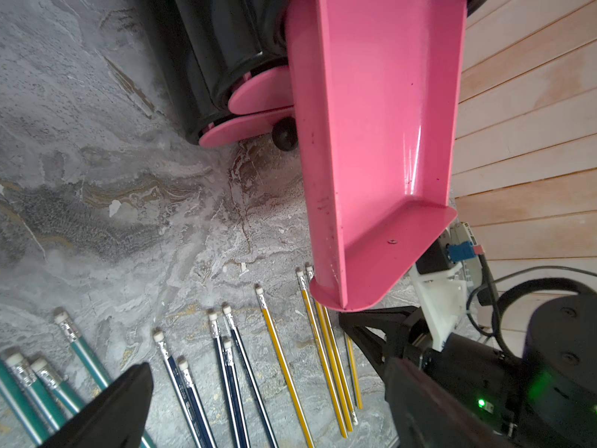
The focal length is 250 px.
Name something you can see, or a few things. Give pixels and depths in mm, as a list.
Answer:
- pencils [228, 368]: 211 mm

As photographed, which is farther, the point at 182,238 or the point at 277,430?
the point at 277,430

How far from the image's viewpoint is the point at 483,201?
1.927 ft

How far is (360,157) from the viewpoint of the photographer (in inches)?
7.65

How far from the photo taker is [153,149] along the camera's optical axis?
7.72 inches

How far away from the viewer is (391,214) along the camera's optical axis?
24.3 cm

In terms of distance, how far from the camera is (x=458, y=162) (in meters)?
0.610

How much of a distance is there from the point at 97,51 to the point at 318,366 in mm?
341

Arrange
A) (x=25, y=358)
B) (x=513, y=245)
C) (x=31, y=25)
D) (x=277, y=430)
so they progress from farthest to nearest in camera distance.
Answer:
(x=513, y=245), (x=277, y=430), (x=31, y=25), (x=25, y=358)

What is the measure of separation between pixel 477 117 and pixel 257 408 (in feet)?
2.126

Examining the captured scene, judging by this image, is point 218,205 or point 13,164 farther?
point 218,205

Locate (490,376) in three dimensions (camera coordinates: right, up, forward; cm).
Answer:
(14.5, -10.9, 20.9)

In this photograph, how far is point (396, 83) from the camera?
206mm

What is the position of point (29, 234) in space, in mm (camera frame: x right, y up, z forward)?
(-174, -6, 141)

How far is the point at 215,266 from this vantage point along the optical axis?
0.716 feet

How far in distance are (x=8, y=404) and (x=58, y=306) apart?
5.5cm

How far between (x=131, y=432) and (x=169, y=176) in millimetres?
171

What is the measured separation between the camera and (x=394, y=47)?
0.639 feet
